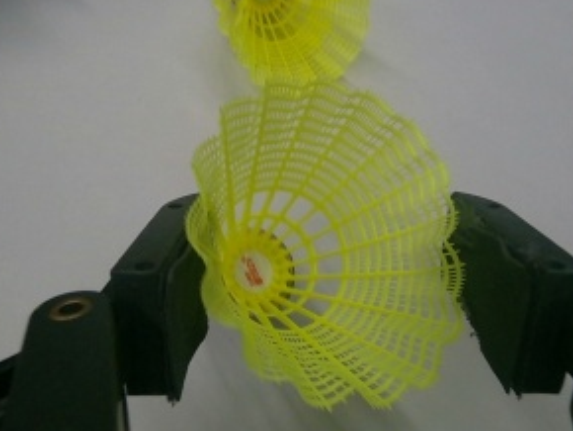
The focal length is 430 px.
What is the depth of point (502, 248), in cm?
7.8
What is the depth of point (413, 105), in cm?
20.5
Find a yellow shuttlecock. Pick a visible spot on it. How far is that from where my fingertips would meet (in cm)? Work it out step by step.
Where the fingertips would meet: pixel (327, 220), depth ≈ 11.2 cm
Yellow shuttlecock: pixel (293, 2), depth ≈ 22.2 cm
Forward = object depth − fingertip depth = 22.2 − 11.2 = 11.0 cm
Right of the fingertips ≈ -0.9 cm
Down from the fingertips ≈ -10.6 cm
Total distance = √(forward² + right² + down²) = √(11.0² + (-0.9)² + (-10.6)²) = 15.3 cm
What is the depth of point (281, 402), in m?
0.130
